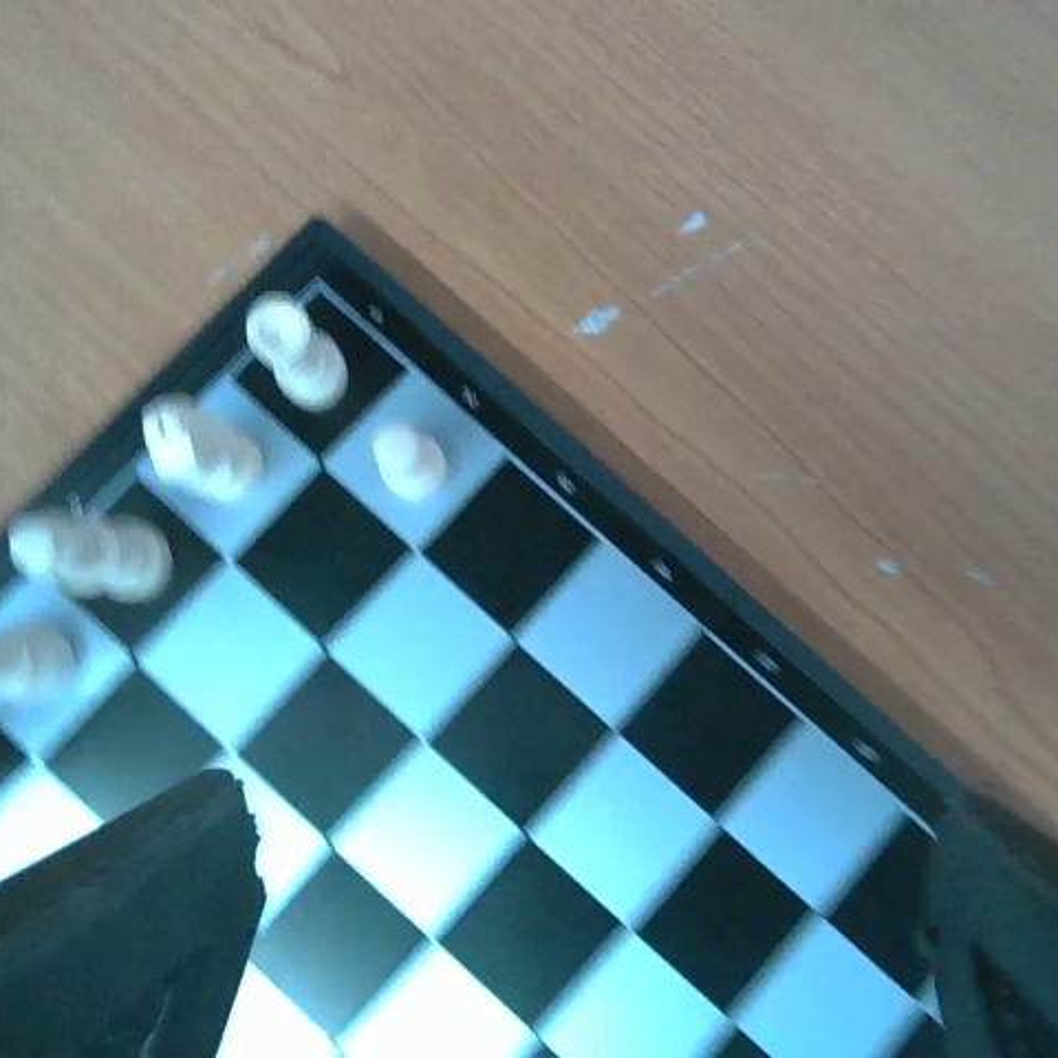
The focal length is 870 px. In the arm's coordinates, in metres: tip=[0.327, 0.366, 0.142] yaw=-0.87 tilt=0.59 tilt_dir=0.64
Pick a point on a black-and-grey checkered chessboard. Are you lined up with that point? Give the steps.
Black-and-grey checkered chessboard: pixel (569, 825)
Where the gripper would land: (584, 738)
Offset right in the picture ≈ -0.003 m
Offset up in the picture ≈ -0.019 m
Picture right, in the arm's axes = (cos(yaw), sin(yaw)) = (cos(-0.87), sin(-0.87)) = (0.645, -0.764)
Picture up, in the arm's axes = (-sin(yaw), cos(yaw)) = (0.764, 0.645)
Move = offset right × picture right + offset up × picture up = -0.003 × (0.645, -0.764) + (-0.019) × (0.764, 0.645) = (-0.016, -0.010) m
New position = tip + move = (0.327, 0.366) + (-0.016, -0.010) = (0.311, 0.356) m
Distance to move = √((-0.016)² + (-0.010)²) = 0.019 m
Lined up (within 0.02 m)? 0.019 < 0.02, so yes
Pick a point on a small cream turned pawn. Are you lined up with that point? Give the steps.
Small cream turned pawn: pixel (411, 463)
Where the gripper would land: (584, 738)
Offset right in the picture ≈ -0.041 m
Offset up in the picture ≈ 0.063 m
Picture right, in the arm's axes = (cos(yaw), sin(yaw)) = (cos(-0.87), sin(-0.87)) = (0.645, -0.764)
Picture up, in the arm's axes = (-sin(yaw), cos(yaw)) = (0.764, 0.645)
Move = offset right × picture right + offset up × picture up = -0.041 × (0.645, -0.764) + 0.063 × (0.764, 0.645) = (0.022, 0.072) m
New position = tip + move = (0.327, 0.366) + (0.022, 0.072) = (0.349, 0.438) m
Distance to move = √(0.022² + 0.072²) = 0.075 m
Lined up (within 0.02 m)? 0.075 ≥ 0.02, so no
